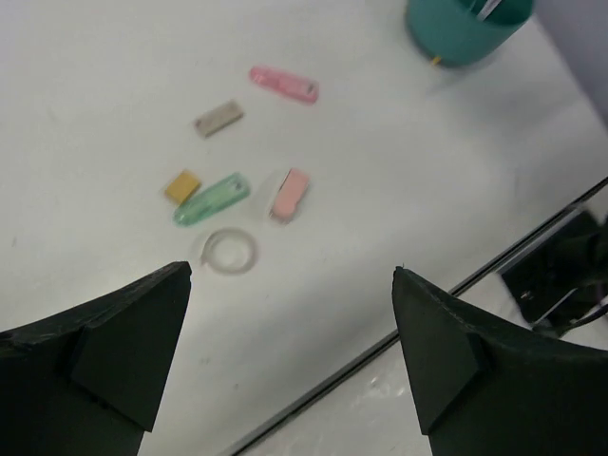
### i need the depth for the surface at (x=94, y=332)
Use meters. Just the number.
0.084

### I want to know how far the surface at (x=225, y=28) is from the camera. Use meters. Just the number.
0.458

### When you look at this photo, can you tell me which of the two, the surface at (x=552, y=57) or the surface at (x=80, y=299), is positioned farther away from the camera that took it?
surface at (x=552, y=57)

